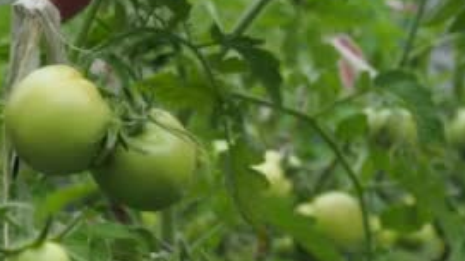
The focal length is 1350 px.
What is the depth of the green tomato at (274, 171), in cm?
151.9
